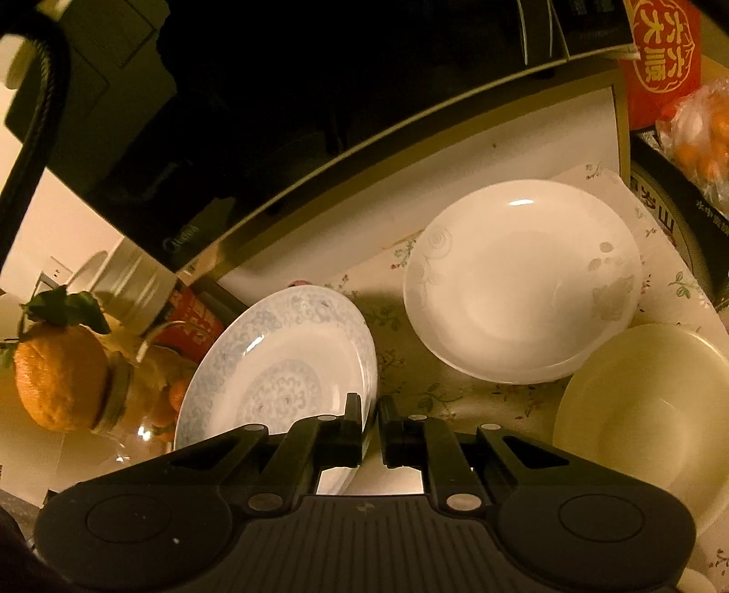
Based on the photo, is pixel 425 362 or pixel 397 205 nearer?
pixel 425 362

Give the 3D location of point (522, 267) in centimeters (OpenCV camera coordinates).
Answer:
(11.2, -3.8, 22.3)

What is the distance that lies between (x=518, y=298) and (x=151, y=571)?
233 millimetres

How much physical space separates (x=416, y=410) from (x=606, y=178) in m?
0.243

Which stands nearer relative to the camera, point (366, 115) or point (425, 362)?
point (366, 115)

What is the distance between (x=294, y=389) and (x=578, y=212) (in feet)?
0.750

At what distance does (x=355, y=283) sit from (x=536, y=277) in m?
0.153

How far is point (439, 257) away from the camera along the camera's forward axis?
252 mm

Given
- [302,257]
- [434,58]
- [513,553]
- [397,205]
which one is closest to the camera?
[513,553]

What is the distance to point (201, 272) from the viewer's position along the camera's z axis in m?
0.320

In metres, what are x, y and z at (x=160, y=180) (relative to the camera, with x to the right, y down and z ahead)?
(-0.141, -0.096, 0.184)

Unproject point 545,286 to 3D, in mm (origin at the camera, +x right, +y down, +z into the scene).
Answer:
(122, -24, 208)

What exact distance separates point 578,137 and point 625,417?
0.245 m

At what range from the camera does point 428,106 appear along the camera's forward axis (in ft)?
0.566

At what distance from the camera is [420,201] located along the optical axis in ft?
0.913

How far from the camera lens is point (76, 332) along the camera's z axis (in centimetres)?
18.9

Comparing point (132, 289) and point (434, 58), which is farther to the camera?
point (132, 289)

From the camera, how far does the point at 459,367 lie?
19.5 centimetres

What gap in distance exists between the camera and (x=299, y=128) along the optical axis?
6.94 inches

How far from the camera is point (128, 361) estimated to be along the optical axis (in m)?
0.232

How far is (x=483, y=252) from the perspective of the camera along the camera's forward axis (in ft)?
0.810

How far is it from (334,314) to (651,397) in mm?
179

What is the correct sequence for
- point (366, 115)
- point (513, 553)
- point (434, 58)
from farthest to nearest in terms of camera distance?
point (366, 115)
point (434, 58)
point (513, 553)
